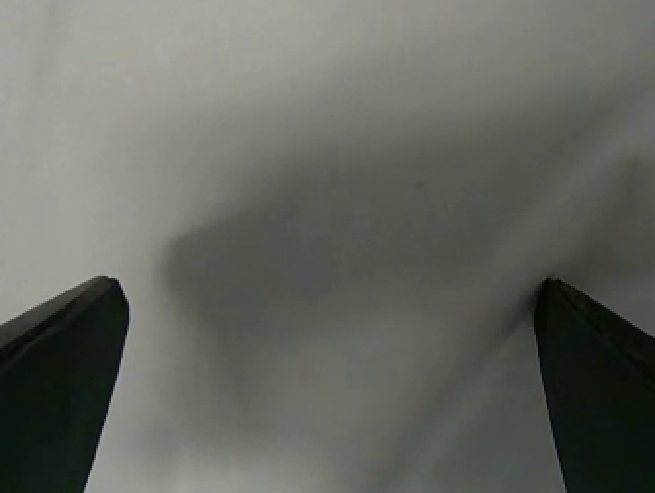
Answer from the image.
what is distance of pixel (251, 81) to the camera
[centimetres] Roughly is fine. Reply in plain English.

The camera is separated from pixel (251, 81) by 15 centimetres.

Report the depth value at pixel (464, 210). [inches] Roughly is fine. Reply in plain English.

Measured from the camera, pixel (464, 210) is 6 inches away.

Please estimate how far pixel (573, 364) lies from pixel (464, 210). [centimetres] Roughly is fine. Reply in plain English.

The segment joining pixel (573, 364) and pixel (464, 210) has a length of 4 centimetres.

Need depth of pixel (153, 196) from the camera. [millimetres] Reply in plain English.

From the lens, pixel (153, 196) is about 163 millimetres away.

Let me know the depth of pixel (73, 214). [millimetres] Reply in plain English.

The distance between the lens and pixel (73, 214) is 170 millimetres.

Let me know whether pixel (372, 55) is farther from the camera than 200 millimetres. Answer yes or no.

No.

